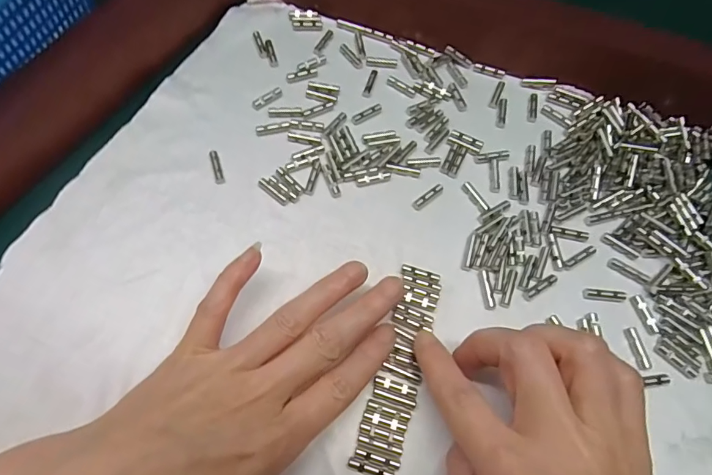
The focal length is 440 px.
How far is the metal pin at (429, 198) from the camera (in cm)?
24.8
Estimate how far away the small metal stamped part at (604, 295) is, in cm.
22.7
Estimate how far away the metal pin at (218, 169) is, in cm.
25.0
